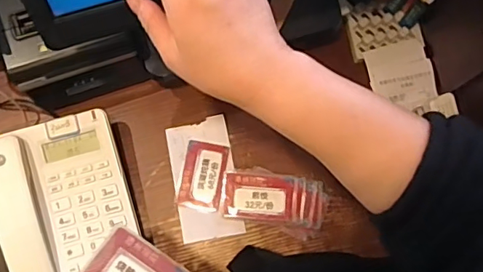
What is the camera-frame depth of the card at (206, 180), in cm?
63.9
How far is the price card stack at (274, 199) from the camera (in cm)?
62.8
